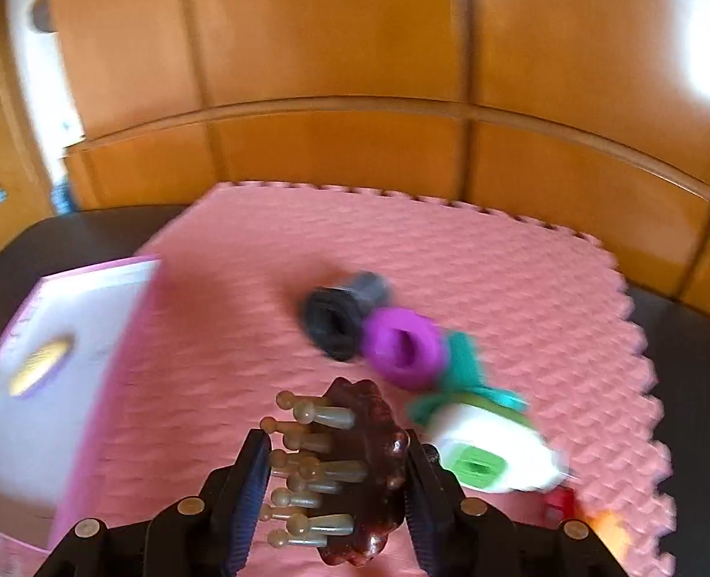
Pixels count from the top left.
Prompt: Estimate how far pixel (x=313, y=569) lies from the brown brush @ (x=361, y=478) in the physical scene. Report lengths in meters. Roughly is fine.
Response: 0.12 meters

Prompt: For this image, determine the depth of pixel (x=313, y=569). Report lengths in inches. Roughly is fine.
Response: 6 inches

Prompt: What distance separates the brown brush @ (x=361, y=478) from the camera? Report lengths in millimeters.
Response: 84 millimeters

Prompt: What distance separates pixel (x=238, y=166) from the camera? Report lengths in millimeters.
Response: 522 millimeters

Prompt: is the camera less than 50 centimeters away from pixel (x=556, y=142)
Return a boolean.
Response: True

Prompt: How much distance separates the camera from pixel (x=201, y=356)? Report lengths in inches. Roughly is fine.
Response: 10 inches

